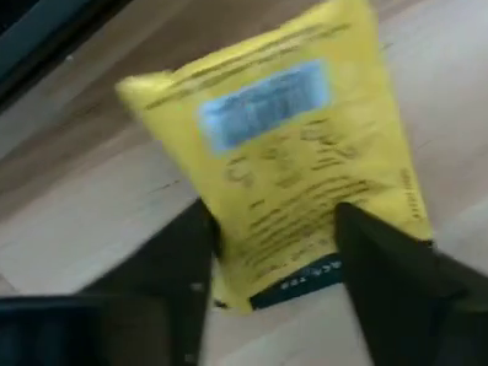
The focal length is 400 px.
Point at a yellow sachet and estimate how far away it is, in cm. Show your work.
Pixel: (277, 139)
Edges: (198, 193), (399, 112)
Span in pixels = √((399 − 198)² + (193 − 112)²) = 217 px
Real span ≈ 4.6 cm
Depth = focal length × real span ÷ span in pixels = 400 × 4.6 ÷ 217 = 8.5 cm
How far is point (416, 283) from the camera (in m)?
0.067
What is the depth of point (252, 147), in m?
0.082
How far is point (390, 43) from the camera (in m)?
0.084
